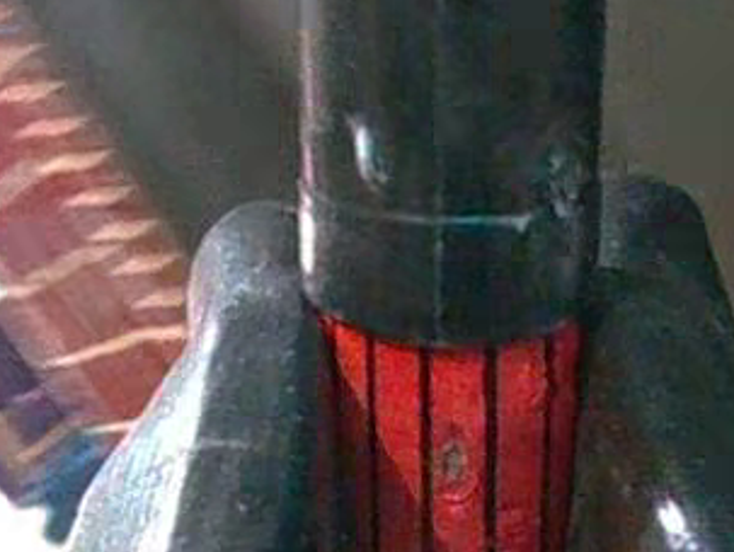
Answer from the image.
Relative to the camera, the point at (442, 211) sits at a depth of 7 centimeters.
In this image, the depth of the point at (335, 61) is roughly 7 centimeters.
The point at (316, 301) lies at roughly 7 centimeters from the camera.
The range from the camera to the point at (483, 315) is 7 centimeters.
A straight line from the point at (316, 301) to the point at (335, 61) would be 2 centimeters long.
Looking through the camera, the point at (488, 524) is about 8 centimeters away.
